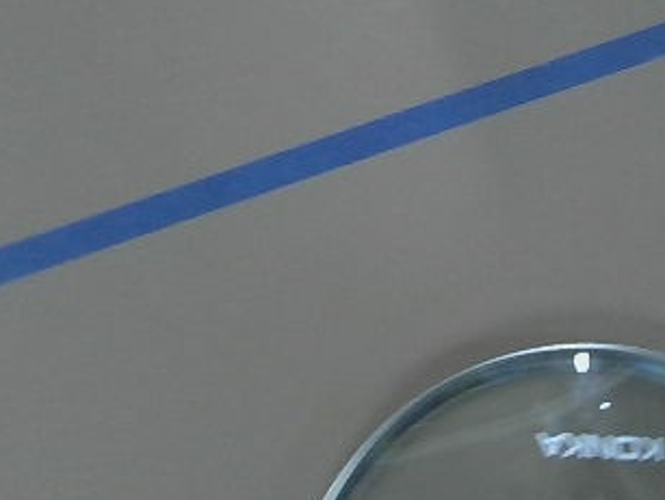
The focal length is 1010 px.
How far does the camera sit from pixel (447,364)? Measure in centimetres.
30.4 centimetres
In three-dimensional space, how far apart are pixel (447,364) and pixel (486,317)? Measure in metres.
0.019 metres
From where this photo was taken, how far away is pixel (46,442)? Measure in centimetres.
29.8 centimetres
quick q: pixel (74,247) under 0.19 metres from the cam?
no
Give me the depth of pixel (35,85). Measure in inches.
11.8 inches
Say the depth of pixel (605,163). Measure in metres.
0.308 metres
